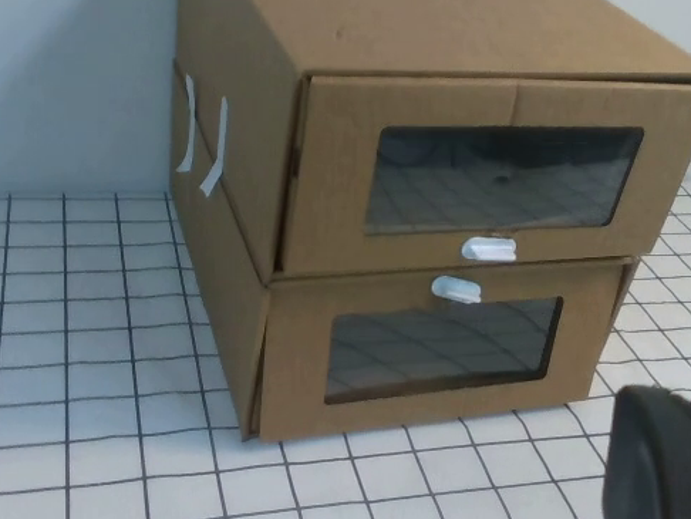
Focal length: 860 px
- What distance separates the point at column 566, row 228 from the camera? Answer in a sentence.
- The depth of the point at column 566, row 228 is 0.554 meters.
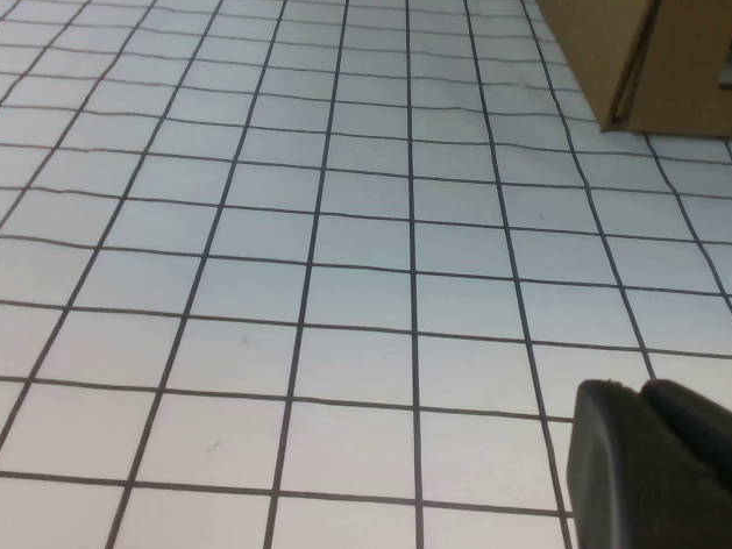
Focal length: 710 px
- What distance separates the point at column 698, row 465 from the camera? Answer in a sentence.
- The depth of the point at column 698, row 465 is 0.086 meters.
